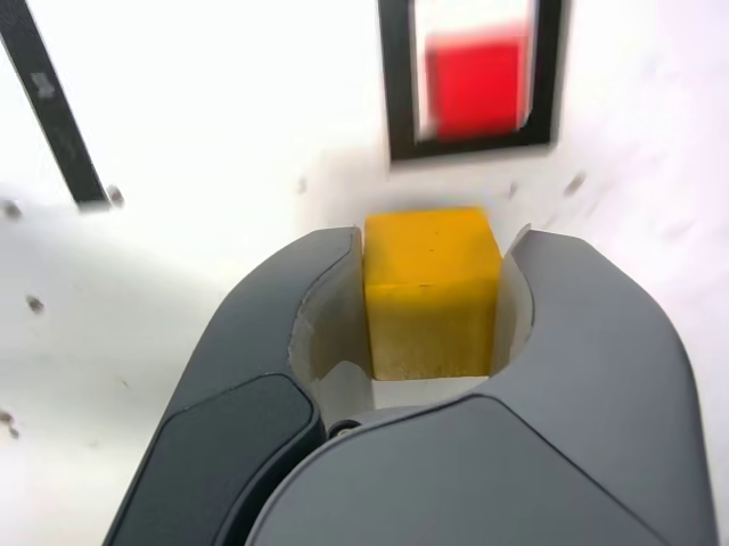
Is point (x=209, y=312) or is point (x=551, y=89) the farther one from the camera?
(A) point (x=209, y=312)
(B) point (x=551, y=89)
A

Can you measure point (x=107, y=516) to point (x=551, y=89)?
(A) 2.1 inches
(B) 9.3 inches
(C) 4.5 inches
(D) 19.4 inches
D

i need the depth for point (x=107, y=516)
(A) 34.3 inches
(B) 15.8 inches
B

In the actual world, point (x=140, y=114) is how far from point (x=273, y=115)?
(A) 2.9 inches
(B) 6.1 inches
A

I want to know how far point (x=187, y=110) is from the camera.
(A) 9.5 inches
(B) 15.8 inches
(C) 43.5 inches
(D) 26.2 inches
A

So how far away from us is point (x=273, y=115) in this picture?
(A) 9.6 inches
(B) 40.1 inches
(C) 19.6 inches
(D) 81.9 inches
A

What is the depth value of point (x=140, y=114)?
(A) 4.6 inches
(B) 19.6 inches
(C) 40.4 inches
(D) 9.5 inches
D

